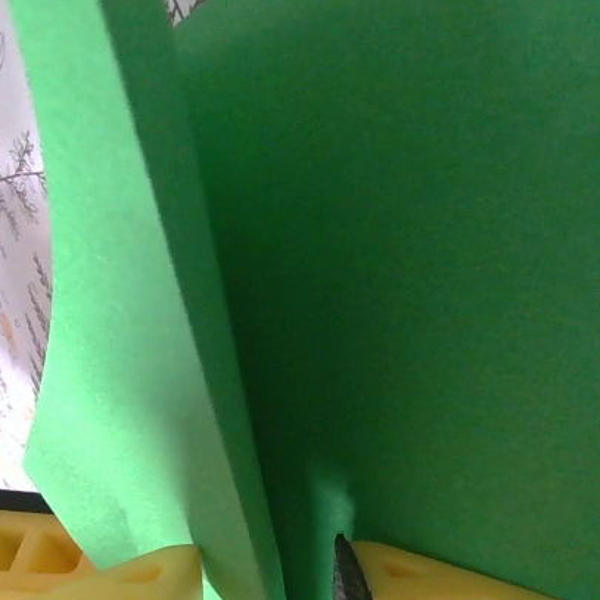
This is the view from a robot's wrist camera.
[request] Side offset from my fingertips to the green paper near 140,459? A rough figure will do.
[reply] 2 cm to the left
[request] To center the gripper's aim on the green paper near 140,459, which vertical direction in the camera picture?
[A] down
[B] up
[reply] B
